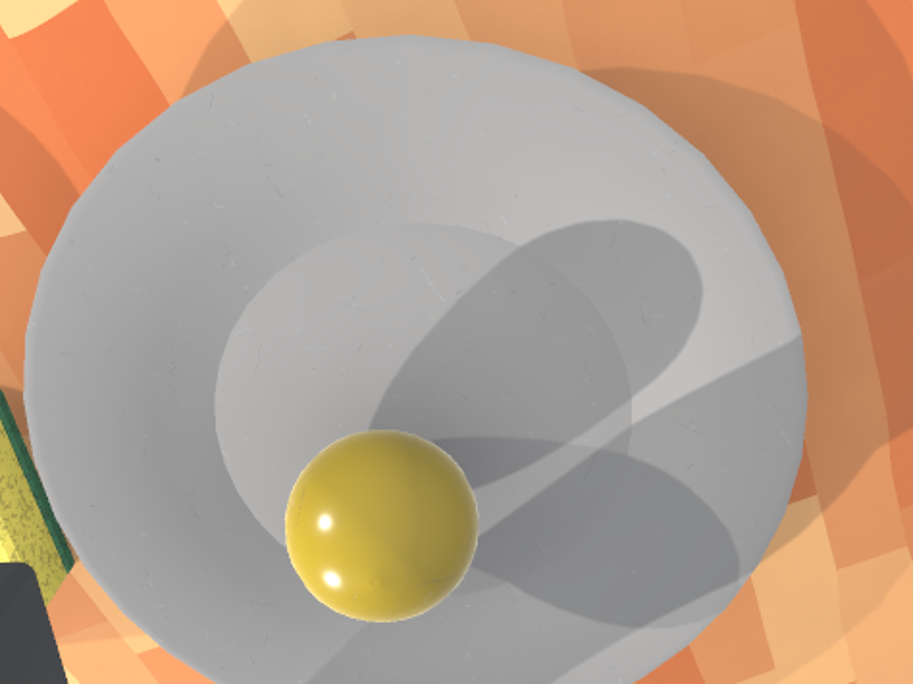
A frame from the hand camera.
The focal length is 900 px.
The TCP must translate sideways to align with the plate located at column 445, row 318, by 1.4 centimetres left.
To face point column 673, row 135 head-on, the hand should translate 4.4 centimetres right and 3.2 centimetres up.
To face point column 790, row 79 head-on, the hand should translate 8.0 centimetres right and 4.3 centimetres up.
